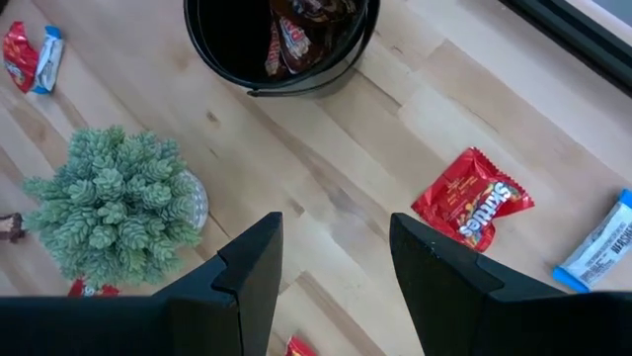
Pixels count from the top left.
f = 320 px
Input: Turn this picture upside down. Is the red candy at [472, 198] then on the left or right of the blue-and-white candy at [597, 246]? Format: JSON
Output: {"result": "right"}
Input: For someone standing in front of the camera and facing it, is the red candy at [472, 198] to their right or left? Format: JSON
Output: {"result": "left"}
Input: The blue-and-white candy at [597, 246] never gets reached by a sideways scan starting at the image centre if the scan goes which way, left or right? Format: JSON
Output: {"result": "left"}
